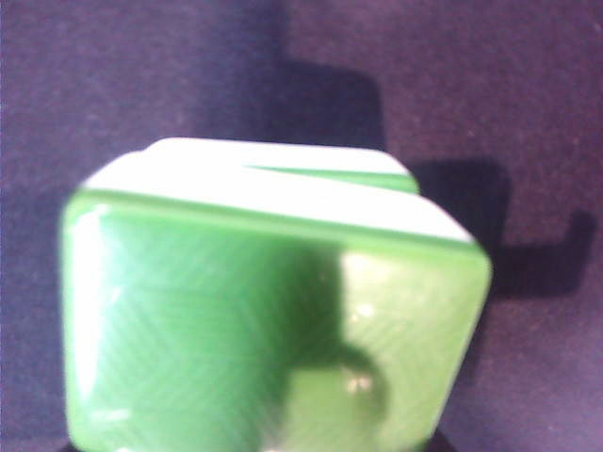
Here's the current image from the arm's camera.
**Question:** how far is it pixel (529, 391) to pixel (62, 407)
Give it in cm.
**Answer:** 11.6 cm

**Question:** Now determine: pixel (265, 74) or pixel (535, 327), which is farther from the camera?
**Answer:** Pixel (535, 327)

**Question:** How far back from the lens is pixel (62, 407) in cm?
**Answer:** 10.2 cm

